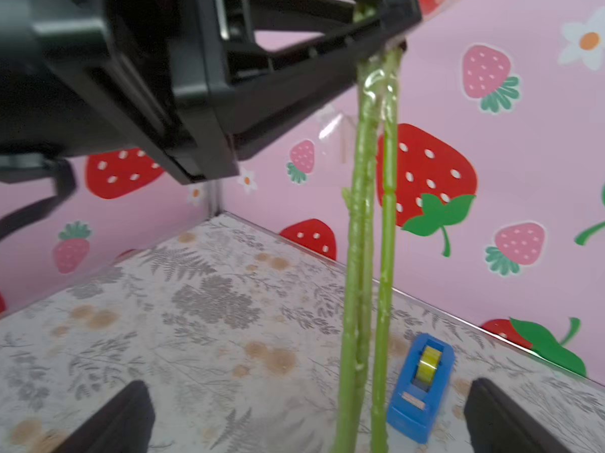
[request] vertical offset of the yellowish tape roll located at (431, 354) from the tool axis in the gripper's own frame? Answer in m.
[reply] Go 0.26 m down.
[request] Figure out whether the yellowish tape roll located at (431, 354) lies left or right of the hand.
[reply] Right!
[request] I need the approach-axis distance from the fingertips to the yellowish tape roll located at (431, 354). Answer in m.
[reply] That'd be 0.24 m.
